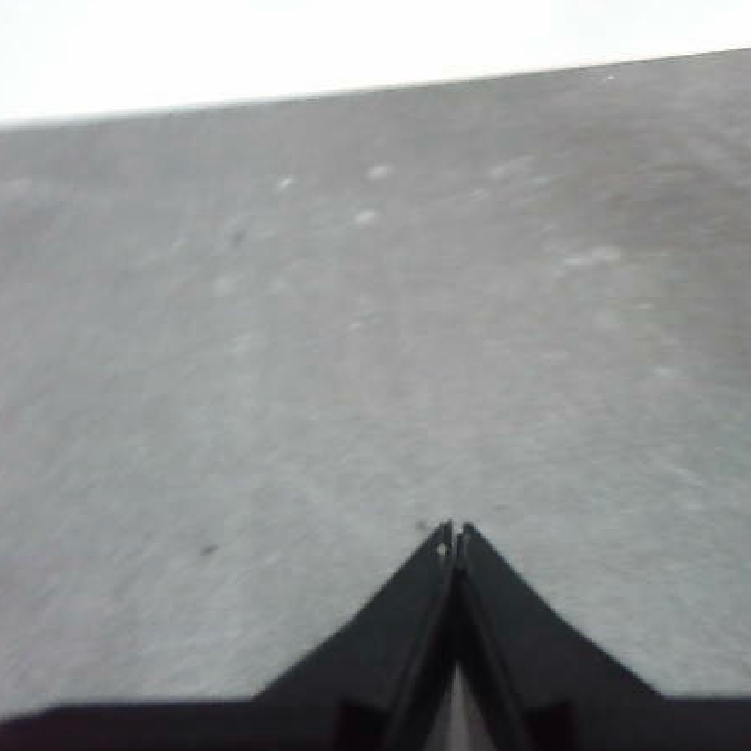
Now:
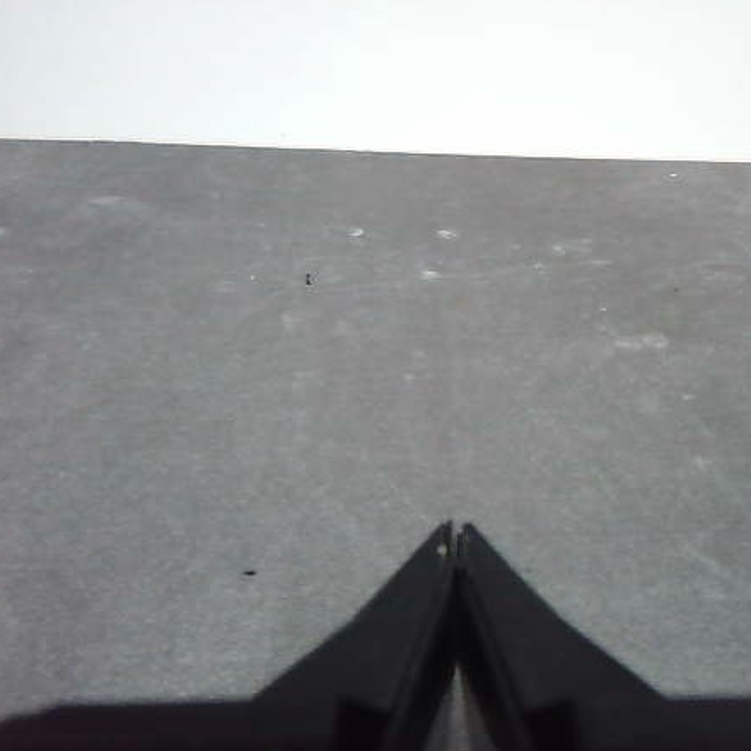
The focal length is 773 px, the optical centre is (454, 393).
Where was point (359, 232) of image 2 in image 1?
[287, 182]
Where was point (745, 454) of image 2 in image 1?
[708, 356]
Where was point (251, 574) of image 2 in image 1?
[210, 550]
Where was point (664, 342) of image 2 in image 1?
[616, 253]
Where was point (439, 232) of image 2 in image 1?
[371, 171]
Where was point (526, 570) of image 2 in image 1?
[496, 507]
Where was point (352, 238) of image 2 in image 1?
[280, 189]
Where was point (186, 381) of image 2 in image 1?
[121, 361]
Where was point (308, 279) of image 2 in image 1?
[238, 238]
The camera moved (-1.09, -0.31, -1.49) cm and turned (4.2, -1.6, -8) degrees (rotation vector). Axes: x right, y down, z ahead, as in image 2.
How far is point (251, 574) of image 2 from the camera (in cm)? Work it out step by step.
Match in image 1: (210, 550)
Lens distortion: small
Corrected for the turn = (210, 550) rotated by (-4.2, 1.6, 8) degrees = (206, 574)
Parallax in x = 206 - 251 = -45 px
Pixels from centre = 206 - 454 = -248 px
Depth = (focal length · move right - pixels from centre · move ahead) / parallax = (773 · (-1.09) - (-248) · (-1.49)) / (-45) = (-842.57 - 369.52) / (-45) = -1212.09 / (-45) = 26.9 cm
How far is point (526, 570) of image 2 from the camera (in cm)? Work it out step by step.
Match in image 1: (496, 507)
Lens distortion: small
Corrected for the turn = (496, 507) rotated by (-4.2, 1.6, 8) degrees = (498, 572)
Parallax in x = 498 - 526 = -28 px
Pixels from centre = 498 - 454 = 44 px
Depth = (focal length · move right - pixels from centre · move ahead) / parallax = (773 · (-1.09) - 44 · (-1.49)) / (-28) = (-842.57 - (-65.56)) / (-28) = -777.01 / (-28) = 27.8 cm
